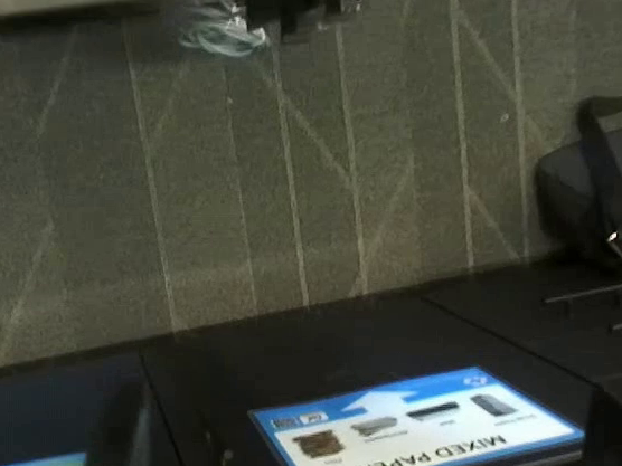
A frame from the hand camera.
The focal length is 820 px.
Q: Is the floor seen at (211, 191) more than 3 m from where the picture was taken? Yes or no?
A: no
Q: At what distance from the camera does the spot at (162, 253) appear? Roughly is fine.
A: 1.29 m
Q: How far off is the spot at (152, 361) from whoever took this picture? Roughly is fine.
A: 1.17 m
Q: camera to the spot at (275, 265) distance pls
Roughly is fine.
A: 1.35 m
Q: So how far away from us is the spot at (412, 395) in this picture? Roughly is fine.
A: 0.94 m
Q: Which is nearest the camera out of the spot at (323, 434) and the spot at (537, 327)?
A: the spot at (323, 434)
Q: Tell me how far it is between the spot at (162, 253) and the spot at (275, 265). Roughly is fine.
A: 0.19 m
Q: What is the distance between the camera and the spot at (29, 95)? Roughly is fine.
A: 1.20 m
